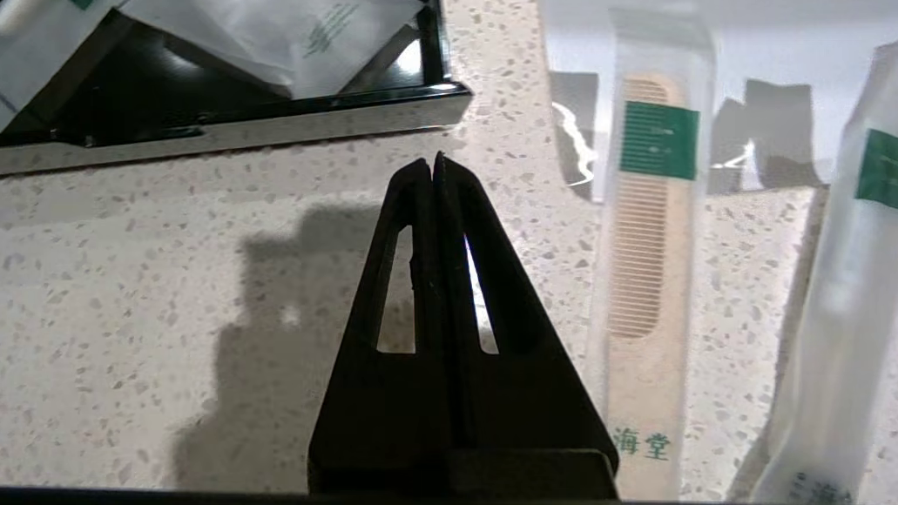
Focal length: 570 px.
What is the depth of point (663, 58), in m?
0.225
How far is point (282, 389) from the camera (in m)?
0.212
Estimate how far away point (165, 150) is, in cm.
20.7
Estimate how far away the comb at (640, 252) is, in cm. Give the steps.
Physical span ≈ 3.5 cm
Opposite edges: (600, 250), (693, 256)
Span in pixels = √((693 - 600)² + (256 - 250)²) = 93 px
Depth = focal length × physical span / span in pixels = 570 × 3.5 / 93 = 21.5 cm
